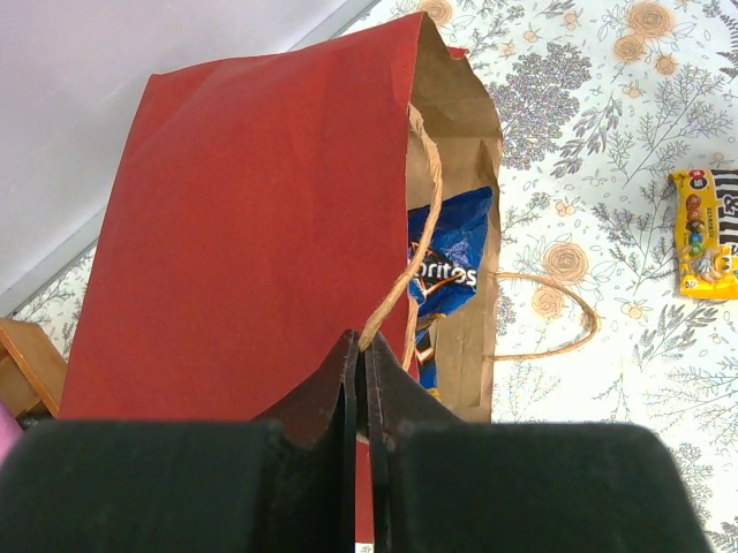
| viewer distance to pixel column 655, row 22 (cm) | 45 |
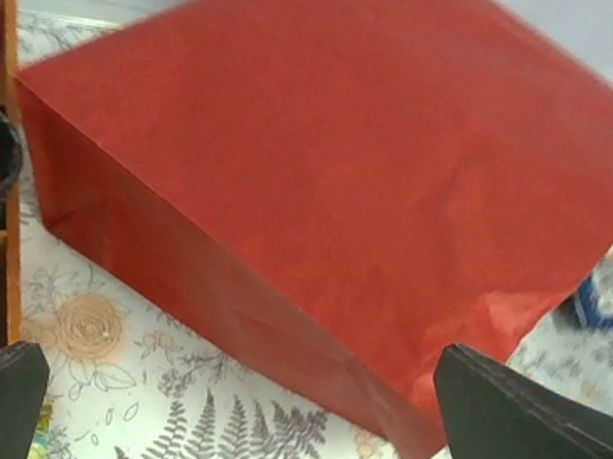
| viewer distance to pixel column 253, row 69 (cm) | 35 |
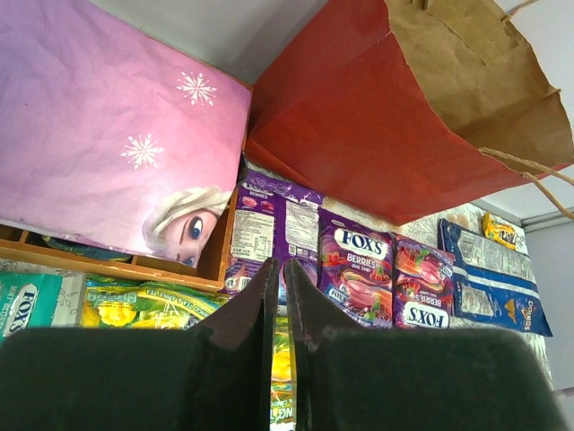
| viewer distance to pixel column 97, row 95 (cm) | 29 |
